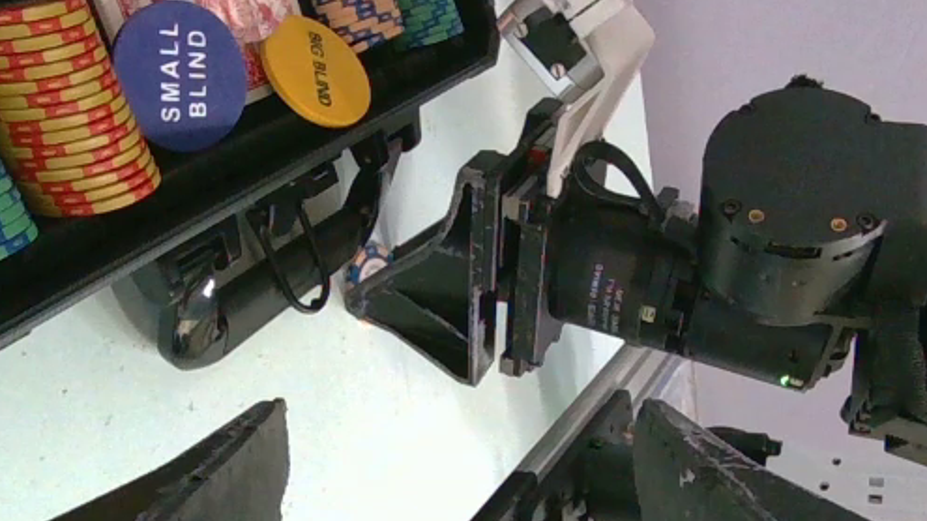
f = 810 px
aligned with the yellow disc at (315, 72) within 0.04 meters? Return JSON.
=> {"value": false}
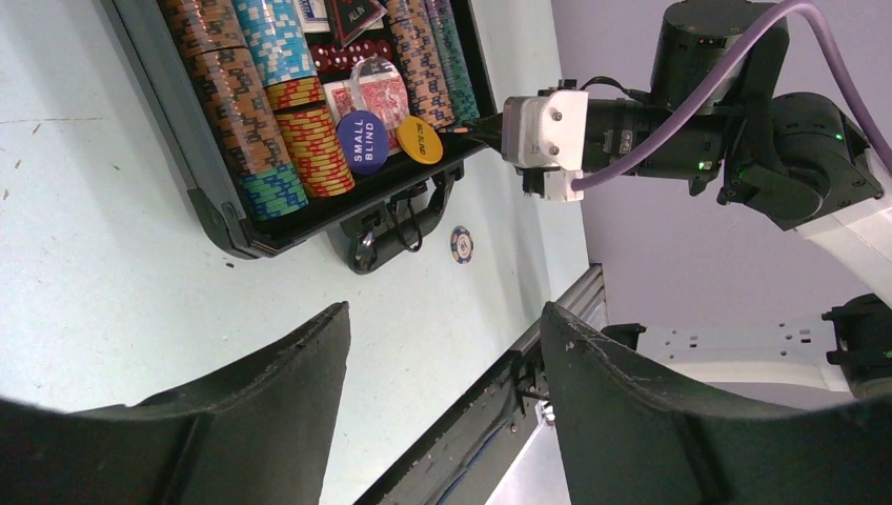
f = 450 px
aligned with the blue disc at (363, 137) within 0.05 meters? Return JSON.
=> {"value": false}
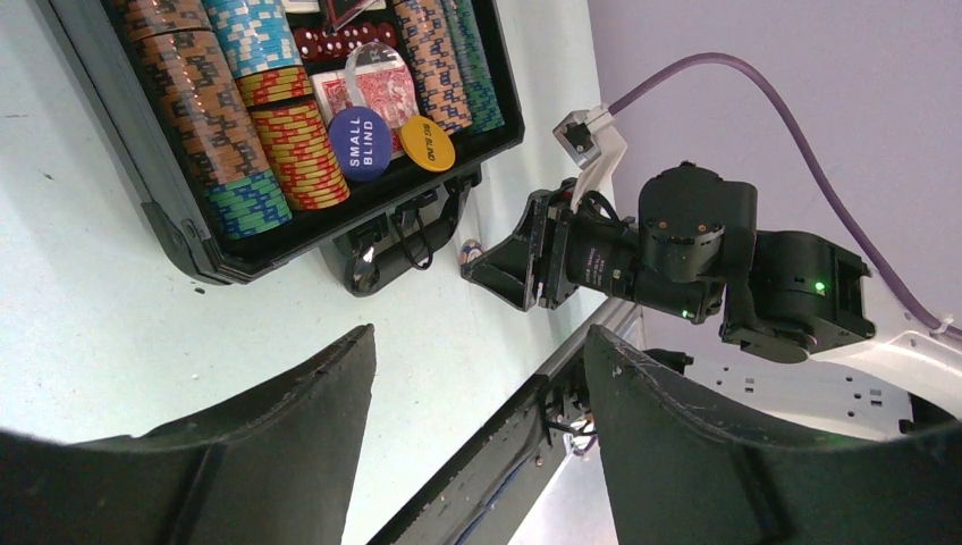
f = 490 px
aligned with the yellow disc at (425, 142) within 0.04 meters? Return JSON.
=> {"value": false}
